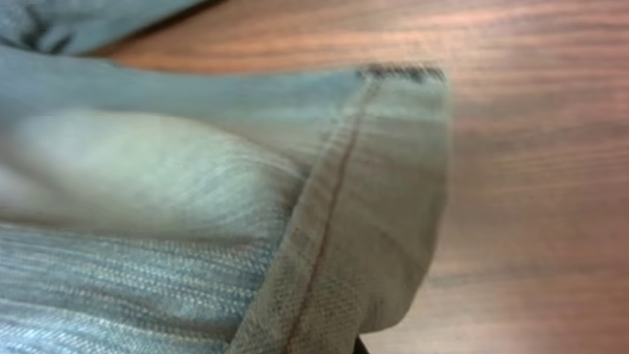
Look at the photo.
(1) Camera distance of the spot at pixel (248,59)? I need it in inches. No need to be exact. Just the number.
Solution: 13
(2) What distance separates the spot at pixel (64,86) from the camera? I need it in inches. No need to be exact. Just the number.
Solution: 13
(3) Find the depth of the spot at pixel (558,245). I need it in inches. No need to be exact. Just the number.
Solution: 11
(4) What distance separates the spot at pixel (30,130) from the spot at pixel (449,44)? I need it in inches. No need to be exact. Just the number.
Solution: 11
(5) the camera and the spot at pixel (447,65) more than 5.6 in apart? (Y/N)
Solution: Y
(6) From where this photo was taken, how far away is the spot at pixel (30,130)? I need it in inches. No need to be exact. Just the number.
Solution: 12
